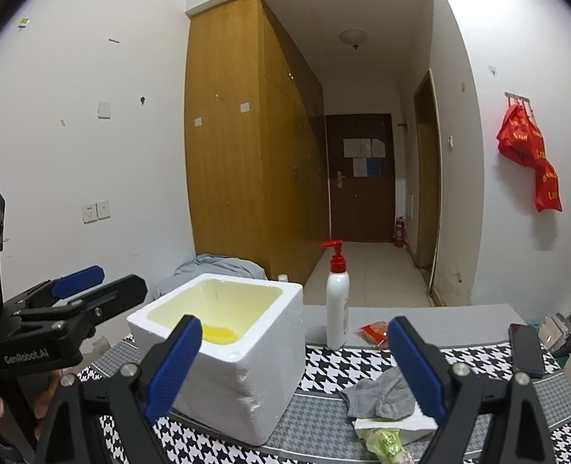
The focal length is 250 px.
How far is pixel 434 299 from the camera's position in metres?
1.81

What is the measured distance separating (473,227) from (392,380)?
4.322 ft

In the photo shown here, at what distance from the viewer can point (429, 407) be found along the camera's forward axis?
0.06 meters

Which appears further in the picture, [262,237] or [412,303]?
[412,303]

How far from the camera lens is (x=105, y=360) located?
367mm

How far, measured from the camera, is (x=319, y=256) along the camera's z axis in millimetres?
3188

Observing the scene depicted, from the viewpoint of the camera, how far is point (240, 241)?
5.279 ft

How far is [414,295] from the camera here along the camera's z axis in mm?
2016

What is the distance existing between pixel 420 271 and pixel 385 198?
1465 millimetres

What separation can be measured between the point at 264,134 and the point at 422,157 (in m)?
1.88

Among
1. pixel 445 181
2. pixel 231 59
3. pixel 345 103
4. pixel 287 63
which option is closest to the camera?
pixel 231 59

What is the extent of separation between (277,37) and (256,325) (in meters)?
2.18

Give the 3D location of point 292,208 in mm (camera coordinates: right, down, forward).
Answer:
(56, -198, 2051)

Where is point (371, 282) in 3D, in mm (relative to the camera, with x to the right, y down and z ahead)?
(877, 513, 2383)

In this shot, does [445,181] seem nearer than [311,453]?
No

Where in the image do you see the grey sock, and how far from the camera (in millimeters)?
(378, 395), 260 millimeters

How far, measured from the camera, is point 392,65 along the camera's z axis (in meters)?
2.48

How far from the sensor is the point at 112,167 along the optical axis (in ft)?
3.40
